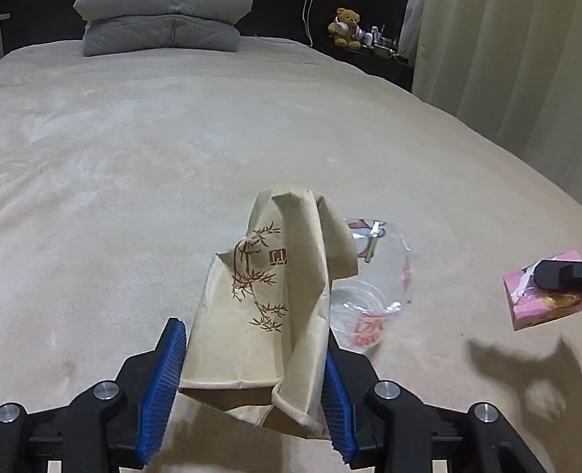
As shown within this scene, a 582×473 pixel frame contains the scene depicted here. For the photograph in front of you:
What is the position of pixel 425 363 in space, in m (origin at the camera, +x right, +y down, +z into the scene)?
(0.096, 0.087, 0.216)

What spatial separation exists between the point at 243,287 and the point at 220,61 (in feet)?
3.40

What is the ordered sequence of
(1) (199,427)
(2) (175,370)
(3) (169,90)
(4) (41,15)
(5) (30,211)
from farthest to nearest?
(4) (41,15)
(3) (169,90)
(5) (30,211)
(1) (199,427)
(2) (175,370)

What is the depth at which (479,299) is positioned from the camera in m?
0.28

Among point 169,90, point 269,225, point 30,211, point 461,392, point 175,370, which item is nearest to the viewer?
point 175,370

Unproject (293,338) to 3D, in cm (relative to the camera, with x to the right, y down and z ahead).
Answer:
(0.1, 3.0, 9.9)

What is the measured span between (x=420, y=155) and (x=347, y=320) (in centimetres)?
46.5

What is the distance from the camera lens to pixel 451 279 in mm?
299

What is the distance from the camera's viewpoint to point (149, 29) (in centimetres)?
101.4

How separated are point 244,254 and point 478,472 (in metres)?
0.10

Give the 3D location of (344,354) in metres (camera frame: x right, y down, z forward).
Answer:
(0.016, 0.034, 0.094)

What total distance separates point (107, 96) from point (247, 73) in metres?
0.42

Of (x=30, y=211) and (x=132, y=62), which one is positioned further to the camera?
(x=132, y=62)

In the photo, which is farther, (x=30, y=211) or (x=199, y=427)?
(x=30, y=211)

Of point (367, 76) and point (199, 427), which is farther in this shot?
point (367, 76)

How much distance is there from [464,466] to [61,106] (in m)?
0.68

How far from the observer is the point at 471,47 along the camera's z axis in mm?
1494

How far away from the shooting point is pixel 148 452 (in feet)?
0.19

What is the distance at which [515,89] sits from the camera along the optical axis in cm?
130.6

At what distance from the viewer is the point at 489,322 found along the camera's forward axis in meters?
0.26

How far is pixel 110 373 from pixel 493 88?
6.313 feet

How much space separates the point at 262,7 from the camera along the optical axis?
154.7 cm

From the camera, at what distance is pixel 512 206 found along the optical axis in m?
0.48
